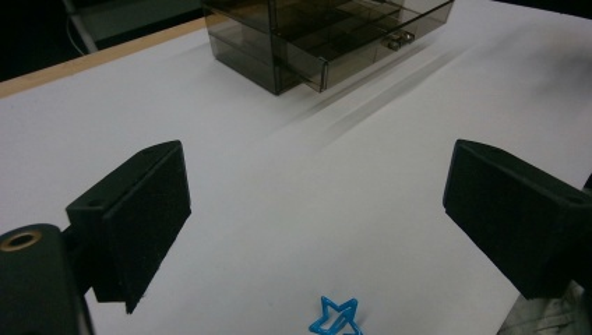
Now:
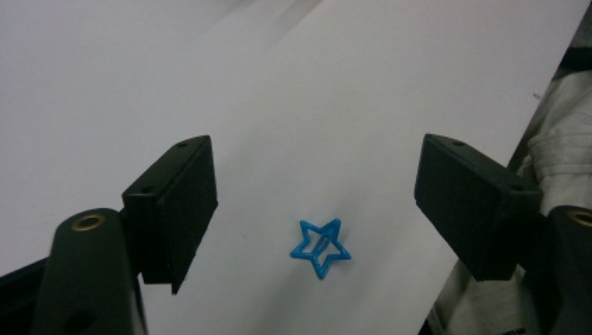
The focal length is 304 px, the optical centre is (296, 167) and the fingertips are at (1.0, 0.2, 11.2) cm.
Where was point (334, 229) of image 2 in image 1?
[351, 309]
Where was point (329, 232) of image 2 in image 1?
[347, 311]
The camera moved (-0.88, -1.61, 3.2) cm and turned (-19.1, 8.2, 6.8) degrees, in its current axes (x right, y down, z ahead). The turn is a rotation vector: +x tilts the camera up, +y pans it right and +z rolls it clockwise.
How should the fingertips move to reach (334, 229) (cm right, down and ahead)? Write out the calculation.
Match in image 1: (351, 309)
Lens distortion: small
Corrected for the turn = (351, 309) rotated by (19.1, -8.2, -6.8) degrees = (313, 193)
Shift in y = 193 - 229 = -36 px
Pixels from centre = 193 - 167 = 26 px
Depth = (focal length × move down - pixels from centre × move ahead) / shift = (304 × (-1.61) - 26 × 3.2) / (-36) = (-489.44 - 83.2) / (-36) = -572.64 / (-36) = 15.9 cm
Right of the camera = (x - centre x) × depth / focal length = (334 - 296) × 15.9 / 304 = 2.0 cm
Down from the camera = (y - centre y) × depth / focal length = (229 - 167) × 15.9 / 304 = 3.2 cm
From the fingertips = (right, down, depth) - fingertips = (2.0, 3.2, 15.9) - (1.0, 0.2, 11.2) = (1.0, 3.0, 4.7) cm
If I closed now, would that point be between the fingertips? no
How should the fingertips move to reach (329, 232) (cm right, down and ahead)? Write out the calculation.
Match in image 1: (347, 311)
Lens distortion: small
Corrected for the turn = (347, 311) rotated by (19.1, -8.2, -6.8) degrees = (309, 195)
Shift in y = 195 - 232 = -37 px
Pixels from centre = 195 - 167 = 28 px
Depth = (focal length × move down - pixels from centre × move ahead) / shift = (304 × (-1.61) - 28 × 3.2) / (-37) = (-489.44 - 89.6) / (-37) = -579.04 / (-37) = 15.6 cm
Right of the camera = (x - centre x) × depth / focal length = (329 - 296) × 15.6 / 304 = 1.7 cm
Down from the camera = (y - centre y) × depth / focal length = (232 - 167) × 15.6 / 304 = 3.3 cm
From the fingertips = (right, down, depth) - fingertips = (1.7, 3.3, 15.6) - (1.0, 0.2, 11.2) = (0.7, 3.1, 4.4) cm
If I closed now, would that point be between the fingertips? no
